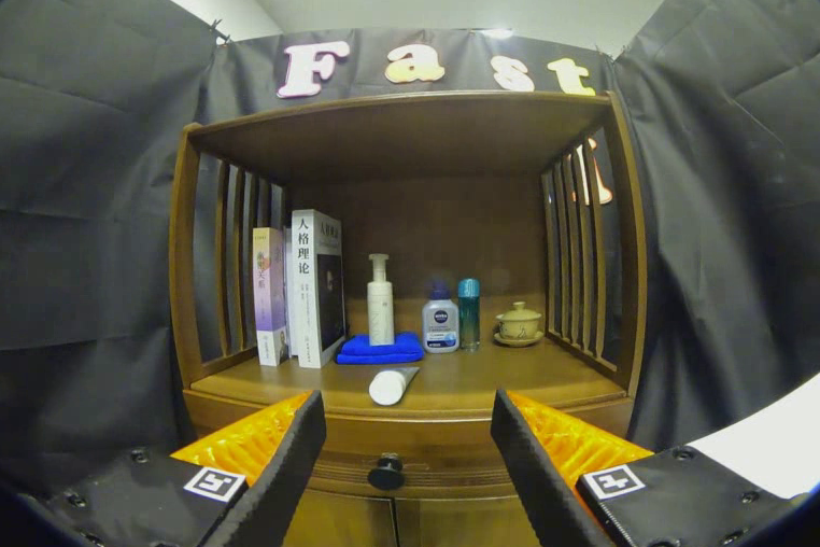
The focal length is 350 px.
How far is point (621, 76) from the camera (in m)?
1.382
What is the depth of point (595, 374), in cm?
39.6
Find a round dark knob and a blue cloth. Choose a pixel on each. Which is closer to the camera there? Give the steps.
Round dark knob: at (385, 476), depth ≈ 31.3 cm
Blue cloth: at (356, 352), depth ≈ 52.7 cm
Depths: 31.3 < 52.7
Closer to the camera: round dark knob
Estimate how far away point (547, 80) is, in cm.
162.0
